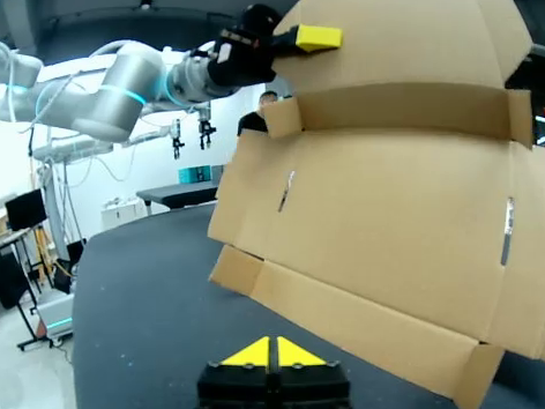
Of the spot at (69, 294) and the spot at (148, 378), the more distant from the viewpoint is the spot at (69, 294).
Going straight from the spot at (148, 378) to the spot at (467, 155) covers 25.5 centimetres.
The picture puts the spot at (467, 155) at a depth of 12.0 centimetres.
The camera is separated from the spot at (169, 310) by 19.2 centimetres.
